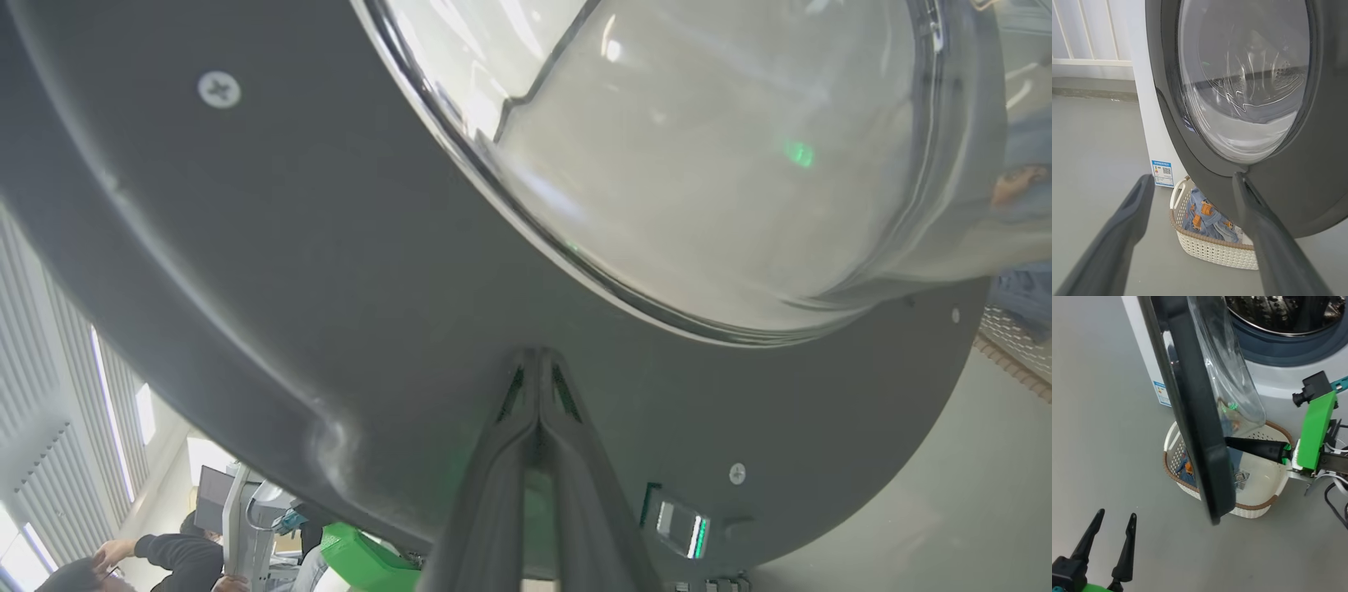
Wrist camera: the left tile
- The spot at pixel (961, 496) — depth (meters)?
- 0.358 meters
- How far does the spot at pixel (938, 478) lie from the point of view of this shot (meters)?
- 0.377 meters
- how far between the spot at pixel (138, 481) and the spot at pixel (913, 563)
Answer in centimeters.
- 437.6 centimeters
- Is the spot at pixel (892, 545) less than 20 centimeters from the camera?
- no
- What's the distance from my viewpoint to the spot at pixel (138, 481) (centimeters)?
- 294.8 centimeters
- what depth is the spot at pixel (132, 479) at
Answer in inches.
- 114.2 inches
